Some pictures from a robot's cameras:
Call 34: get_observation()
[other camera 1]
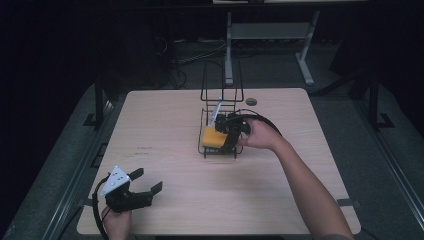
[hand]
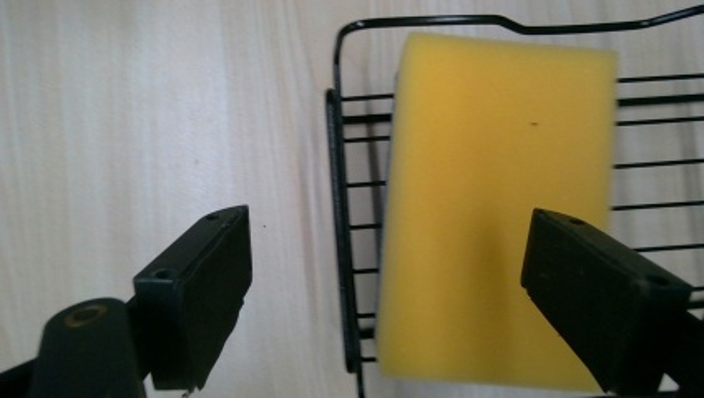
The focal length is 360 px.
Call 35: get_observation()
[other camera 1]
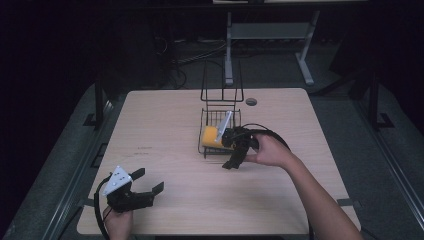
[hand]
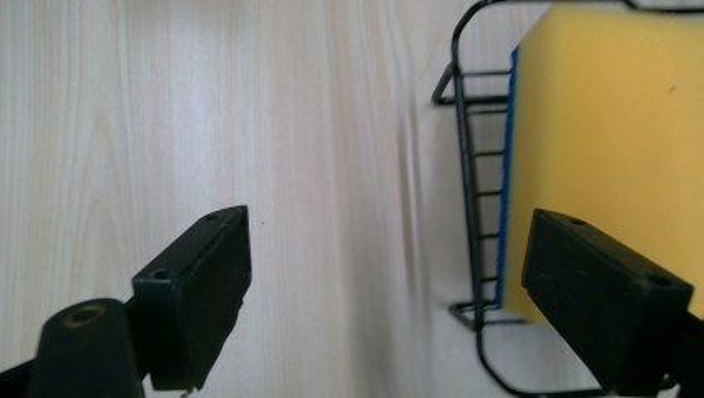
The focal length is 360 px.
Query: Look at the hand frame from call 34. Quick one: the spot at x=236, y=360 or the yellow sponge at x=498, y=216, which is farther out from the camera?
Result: The spot at x=236, y=360
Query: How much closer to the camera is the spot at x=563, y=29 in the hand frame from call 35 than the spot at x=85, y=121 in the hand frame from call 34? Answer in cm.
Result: 5.4 centimetres
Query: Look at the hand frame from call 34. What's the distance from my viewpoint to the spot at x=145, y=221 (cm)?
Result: 17.7 centimetres
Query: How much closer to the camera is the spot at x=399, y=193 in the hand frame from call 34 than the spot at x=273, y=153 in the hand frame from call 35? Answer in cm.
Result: 6.8 centimetres
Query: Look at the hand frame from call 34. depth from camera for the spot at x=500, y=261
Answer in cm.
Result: 11.5 centimetres
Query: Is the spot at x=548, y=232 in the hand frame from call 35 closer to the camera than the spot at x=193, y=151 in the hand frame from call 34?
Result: Yes
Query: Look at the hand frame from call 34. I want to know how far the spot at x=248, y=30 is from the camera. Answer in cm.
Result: 18.2 centimetres
